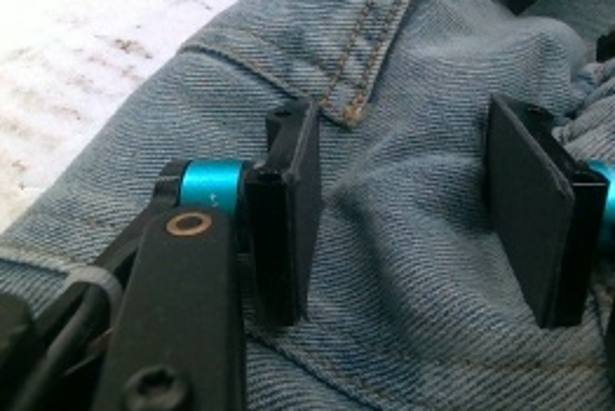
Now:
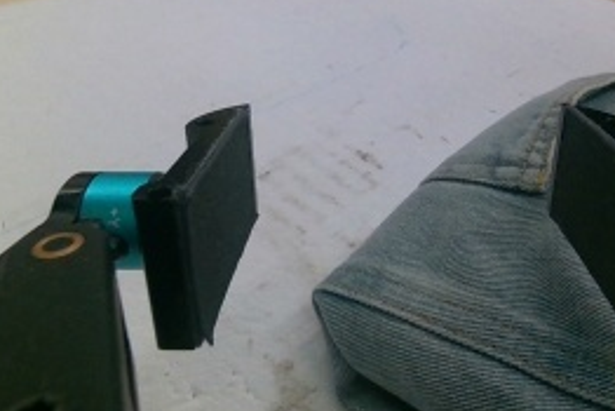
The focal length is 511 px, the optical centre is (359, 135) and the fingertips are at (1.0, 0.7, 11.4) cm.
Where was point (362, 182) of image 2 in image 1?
[121, 80]
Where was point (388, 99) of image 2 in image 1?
out of view
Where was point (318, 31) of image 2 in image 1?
out of view
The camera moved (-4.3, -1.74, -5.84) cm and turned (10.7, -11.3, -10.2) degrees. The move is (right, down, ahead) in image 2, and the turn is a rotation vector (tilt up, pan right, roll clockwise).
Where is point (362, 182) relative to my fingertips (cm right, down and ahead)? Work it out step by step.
In image 1: (121, 80)
Lens distortion: small
Without the rotation = (121, 80) rotated by (-10.7, 11.3, 10.2) degrees = (240, 146)
Disparity in x = 240 - 362 = -122 px
Pixels from centre = 240 - 359 = -119 px
Depth = (focal length * move right - pixels from centre * move ahead) / disparity = (511 * (-4.3) - (-119) * (-5.84)) / (-122) = (-2197.3 - 694.96) / (-122) = -2892.26 / (-122) = 23.7 cm
Right of the camera = (x - centre x) * depth / focal length = (362 - 359) * 23.7 / 511 = 0.1 cm
Down from the camera = (y - centre y) * depth / focal length = (182 - 135) * 23.7 / 511 = 2.2 cm
Offset = (right, down, depth) - fingertips = (0.1, 2.2, 23.7) - (1.0, 0.7, 11.4) = (-0.9, 1.5, 12.3) cm
If I closed now, would that point be between the fingertips? no
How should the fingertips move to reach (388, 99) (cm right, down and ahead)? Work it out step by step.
In image 1: out of view, so can't triangulate
Depth by eye ~ 29.0 cm
Right of the camera = (x - centre x) * depth / focal length = (388 - 359) * 29.0 / 511 = 1.6 cm
Down from the camera = (y - centre y) * depth / focal length = (99 - 135) * 29.0 / 511 = -2.0 cm
Offset = (right, down, depth) - fingertips = (1.6, -2.0, 29.0) - (1.0, 0.7, 11.4) = (0.6, -2.7, 17.6) cm
If I closed now, would that point be between the fingertips? no
